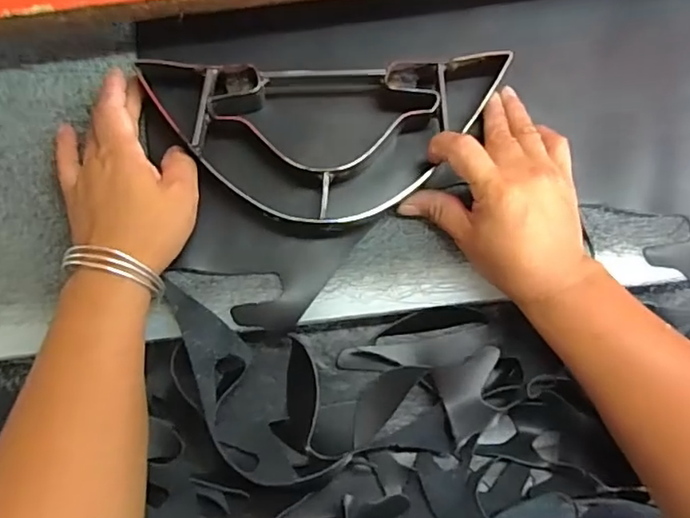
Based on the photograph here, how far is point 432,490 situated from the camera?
404 millimetres

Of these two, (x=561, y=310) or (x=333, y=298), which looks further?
(x=333, y=298)

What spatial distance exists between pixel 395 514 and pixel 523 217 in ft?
0.709

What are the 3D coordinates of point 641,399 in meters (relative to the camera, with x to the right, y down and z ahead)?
(0.175, 0.083, 0.345)

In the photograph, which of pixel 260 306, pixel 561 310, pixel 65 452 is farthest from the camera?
pixel 260 306

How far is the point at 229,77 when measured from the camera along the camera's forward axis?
0.423m

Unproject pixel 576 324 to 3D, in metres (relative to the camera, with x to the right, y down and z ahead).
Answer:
(0.143, 0.040, 0.361)

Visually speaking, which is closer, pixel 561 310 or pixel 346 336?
pixel 561 310

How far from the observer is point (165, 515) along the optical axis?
40.1cm

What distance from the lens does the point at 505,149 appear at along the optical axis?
15.69 inches

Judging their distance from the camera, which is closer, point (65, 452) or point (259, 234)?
point (65, 452)

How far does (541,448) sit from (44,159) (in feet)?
1.376

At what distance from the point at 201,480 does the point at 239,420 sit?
0.170ft

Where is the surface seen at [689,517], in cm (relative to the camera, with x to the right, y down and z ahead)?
(19.8, 14.9, 33.7)

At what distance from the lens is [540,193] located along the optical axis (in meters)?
0.370

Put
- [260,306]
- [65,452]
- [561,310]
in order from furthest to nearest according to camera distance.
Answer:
[260,306] > [561,310] > [65,452]

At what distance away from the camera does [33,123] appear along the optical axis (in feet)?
1.453

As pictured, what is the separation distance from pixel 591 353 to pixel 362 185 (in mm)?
195

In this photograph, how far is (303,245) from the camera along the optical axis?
1.392 feet

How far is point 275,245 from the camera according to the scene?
42.4cm

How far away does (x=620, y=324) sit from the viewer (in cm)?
35.7

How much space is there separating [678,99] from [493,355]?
237 mm
